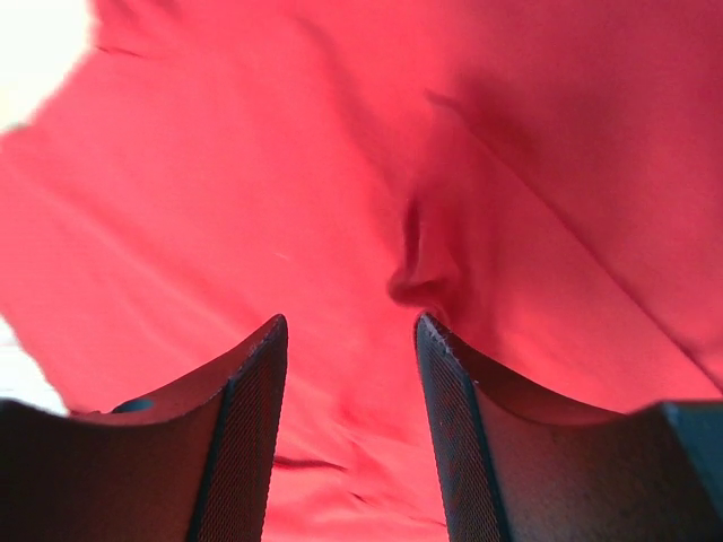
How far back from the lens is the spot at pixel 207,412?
About 7 centimeters
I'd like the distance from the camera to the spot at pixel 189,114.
About 20 centimeters
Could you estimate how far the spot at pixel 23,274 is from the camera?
About 36 centimeters
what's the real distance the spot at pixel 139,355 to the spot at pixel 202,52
About 23 centimeters
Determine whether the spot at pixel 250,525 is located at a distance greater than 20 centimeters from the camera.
No
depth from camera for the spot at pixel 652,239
About 13 centimeters
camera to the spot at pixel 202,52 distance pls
About 18 centimeters
